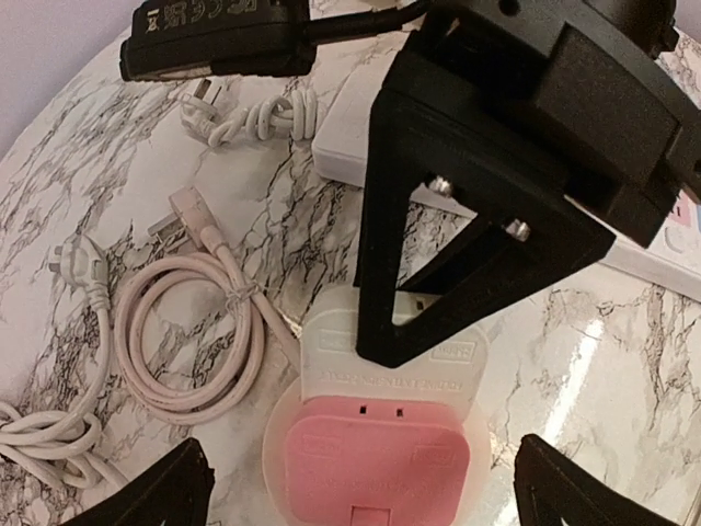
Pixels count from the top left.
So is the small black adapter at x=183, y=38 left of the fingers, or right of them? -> Left
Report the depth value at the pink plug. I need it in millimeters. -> 116 mm
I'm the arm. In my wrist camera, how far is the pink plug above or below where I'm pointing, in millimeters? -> Down by 22 mm
